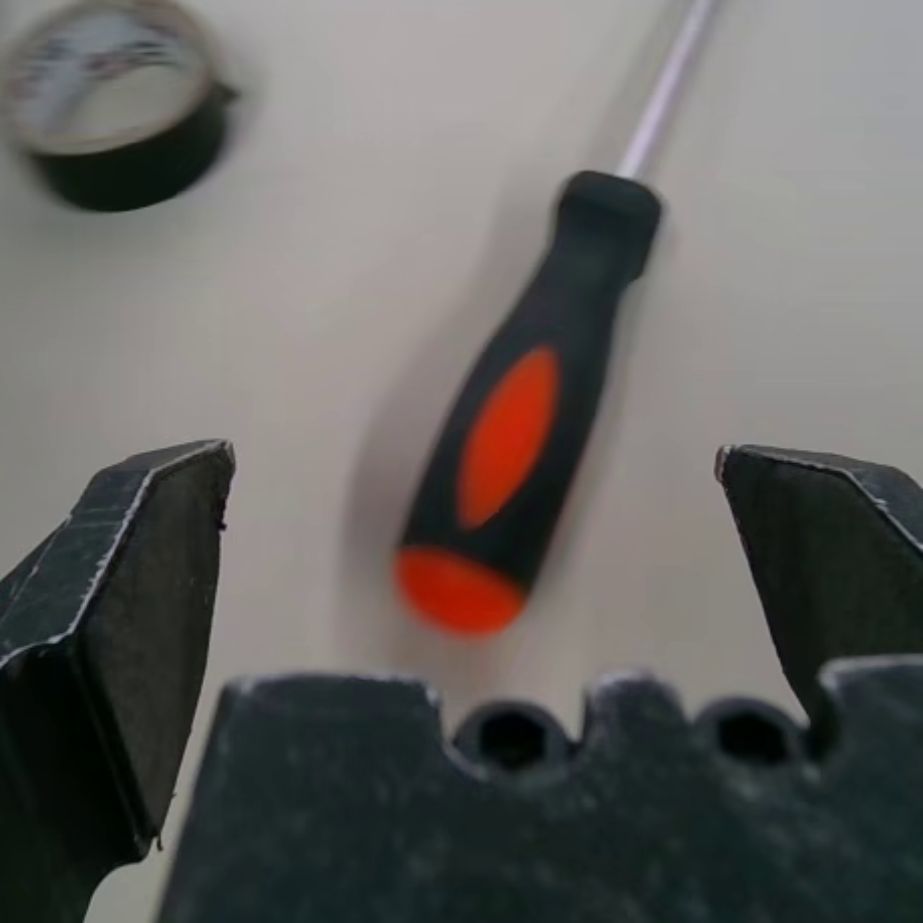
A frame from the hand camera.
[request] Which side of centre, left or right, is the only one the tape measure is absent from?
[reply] Right
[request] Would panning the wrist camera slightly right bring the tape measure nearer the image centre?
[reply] No
